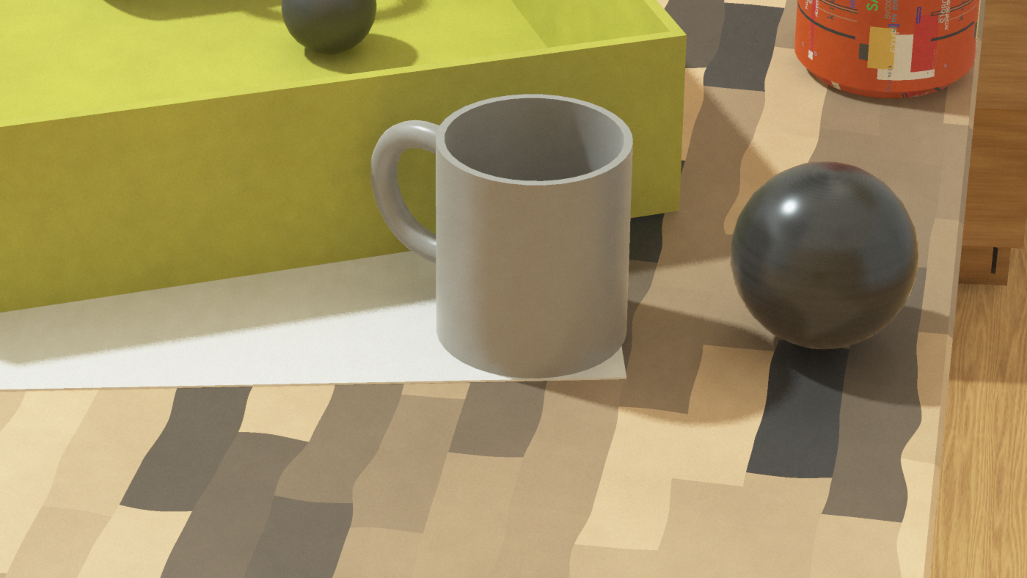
Q1. Give me the direct distance from the ball located at (824, 255) to pixel (672, 293). A rough figure will do. Write numbers in words.
A1. nine centimetres

Q2. Give me the direct distance from pixel (419, 309) to the mug located at (521, 238). A rough figure will do. Write numbers in words.
A2. eight centimetres

Q3. Give me the direct distance from pixel (397, 53) to pixel (26, 128). A rough figure will do. Write numbers in words.
A3. twenty-five centimetres

